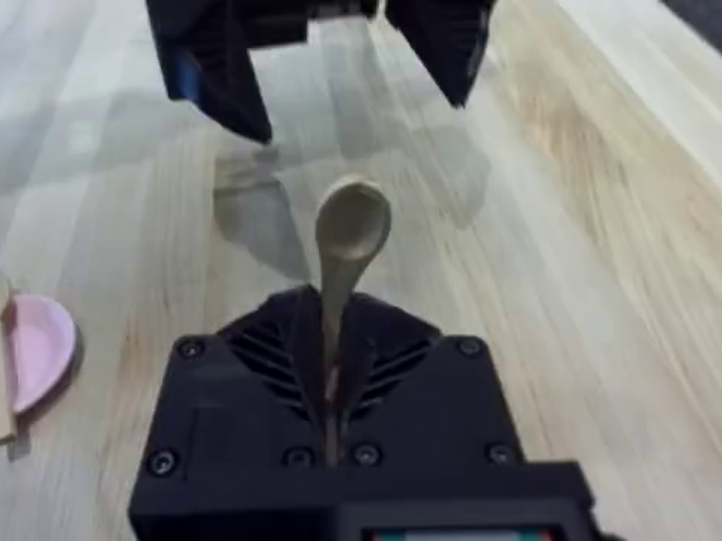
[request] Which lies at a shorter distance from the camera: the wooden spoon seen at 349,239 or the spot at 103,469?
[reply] Weighing the wooden spoon seen at 349,239 against the spot at 103,469 for camera distance, the nearer is the wooden spoon seen at 349,239.
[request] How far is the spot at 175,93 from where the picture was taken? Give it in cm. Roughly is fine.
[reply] The distance from the camera to the spot at 175,93 is 27 cm.
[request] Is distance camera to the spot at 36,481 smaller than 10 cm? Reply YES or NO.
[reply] NO
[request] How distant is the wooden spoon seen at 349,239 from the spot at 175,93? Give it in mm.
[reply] The Euclidean distance from the spot at 175,93 to the wooden spoon seen at 349,239 measures 149 mm.
